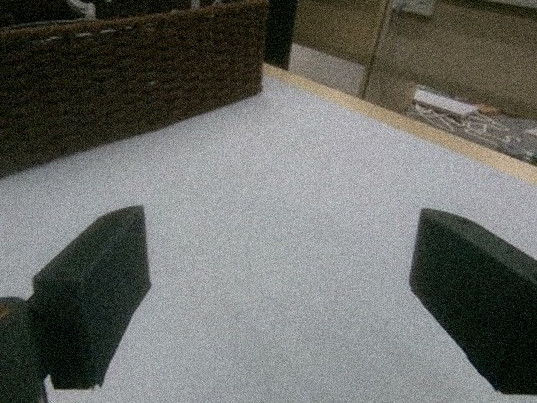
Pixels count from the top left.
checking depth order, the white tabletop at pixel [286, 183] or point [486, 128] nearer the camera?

the white tabletop at pixel [286, 183]

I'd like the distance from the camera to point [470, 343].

about 0.082 m

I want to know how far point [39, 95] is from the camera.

about 0.311 m

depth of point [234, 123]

about 0.450 m

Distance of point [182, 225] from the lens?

about 0.296 m

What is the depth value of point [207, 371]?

about 0.203 m

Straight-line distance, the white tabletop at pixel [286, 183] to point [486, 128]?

about 2.039 m

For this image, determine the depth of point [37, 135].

about 0.326 m

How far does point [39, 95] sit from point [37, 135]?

about 0.038 m

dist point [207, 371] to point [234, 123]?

about 0.313 m

